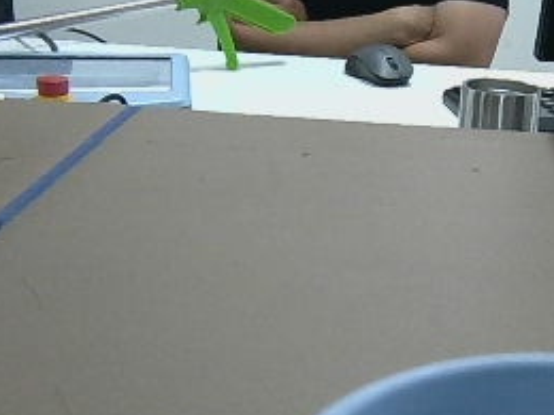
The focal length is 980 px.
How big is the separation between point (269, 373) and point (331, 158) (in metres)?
0.257

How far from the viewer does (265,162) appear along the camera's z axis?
57.5 centimetres

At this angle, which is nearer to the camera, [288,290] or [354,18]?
[288,290]

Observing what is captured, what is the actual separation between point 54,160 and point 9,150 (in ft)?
0.105

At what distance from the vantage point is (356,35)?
1442 mm

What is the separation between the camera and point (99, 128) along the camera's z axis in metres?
0.632

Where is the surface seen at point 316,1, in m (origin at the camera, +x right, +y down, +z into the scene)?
(0.061, -0.317, 1.526)

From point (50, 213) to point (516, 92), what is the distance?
1.153 ft

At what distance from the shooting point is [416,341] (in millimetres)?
369

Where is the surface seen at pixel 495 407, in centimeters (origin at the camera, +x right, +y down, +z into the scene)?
(3.0, 2.8, 13.5)

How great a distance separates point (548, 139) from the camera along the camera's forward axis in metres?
0.626

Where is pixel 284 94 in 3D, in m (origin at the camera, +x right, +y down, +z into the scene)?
(0.010, -0.131, 1.154)

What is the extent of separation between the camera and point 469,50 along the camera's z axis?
56.76 inches

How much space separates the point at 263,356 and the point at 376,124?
0.318m

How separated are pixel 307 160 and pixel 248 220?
105 millimetres

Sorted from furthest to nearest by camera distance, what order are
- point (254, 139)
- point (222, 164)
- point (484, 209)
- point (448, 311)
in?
1. point (254, 139)
2. point (222, 164)
3. point (484, 209)
4. point (448, 311)

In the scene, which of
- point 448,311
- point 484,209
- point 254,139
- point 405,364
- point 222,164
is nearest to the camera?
point 405,364

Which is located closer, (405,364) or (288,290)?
(405,364)

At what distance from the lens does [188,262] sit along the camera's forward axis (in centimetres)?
43.8

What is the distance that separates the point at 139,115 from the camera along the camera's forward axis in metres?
0.659

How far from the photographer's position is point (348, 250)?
0.453m

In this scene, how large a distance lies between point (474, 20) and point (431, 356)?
1.153m
